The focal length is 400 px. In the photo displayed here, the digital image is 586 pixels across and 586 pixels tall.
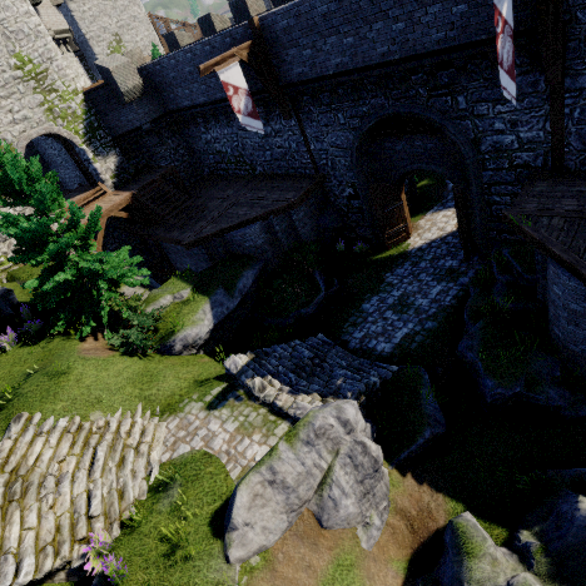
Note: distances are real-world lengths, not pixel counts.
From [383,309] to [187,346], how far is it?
7.53 m

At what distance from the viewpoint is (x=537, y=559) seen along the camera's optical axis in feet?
25.5

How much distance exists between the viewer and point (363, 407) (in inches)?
473

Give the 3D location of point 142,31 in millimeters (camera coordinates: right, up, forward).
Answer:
(-20421, 35405, 51054)

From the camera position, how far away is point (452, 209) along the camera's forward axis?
19917 millimetres

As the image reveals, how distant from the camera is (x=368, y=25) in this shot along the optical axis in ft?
40.5

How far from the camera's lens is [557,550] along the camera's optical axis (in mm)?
7656

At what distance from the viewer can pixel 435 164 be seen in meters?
15.9

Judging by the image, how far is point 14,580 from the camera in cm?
828

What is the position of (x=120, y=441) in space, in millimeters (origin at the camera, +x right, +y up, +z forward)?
(-4627, -3930, 11036)

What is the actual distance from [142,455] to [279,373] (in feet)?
14.2

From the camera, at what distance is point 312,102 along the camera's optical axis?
16.3 meters

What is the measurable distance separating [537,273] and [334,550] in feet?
29.7

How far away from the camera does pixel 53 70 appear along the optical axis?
18842 mm

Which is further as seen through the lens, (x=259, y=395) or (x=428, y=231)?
(x=428, y=231)

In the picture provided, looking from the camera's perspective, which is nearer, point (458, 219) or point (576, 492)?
point (576, 492)

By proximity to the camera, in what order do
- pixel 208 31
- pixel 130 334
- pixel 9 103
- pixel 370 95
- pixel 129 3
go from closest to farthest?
1. pixel 130 334
2. pixel 370 95
3. pixel 9 103
4. pixel 208 31
5. pixel 129 3

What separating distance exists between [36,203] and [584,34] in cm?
1621

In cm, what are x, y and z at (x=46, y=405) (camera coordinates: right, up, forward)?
(-685, -307, 1132)

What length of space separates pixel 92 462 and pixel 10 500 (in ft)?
5.73

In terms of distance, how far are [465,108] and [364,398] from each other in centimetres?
982

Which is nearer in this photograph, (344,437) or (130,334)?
(344,437)

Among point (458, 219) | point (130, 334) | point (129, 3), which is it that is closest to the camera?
point (130, 334)
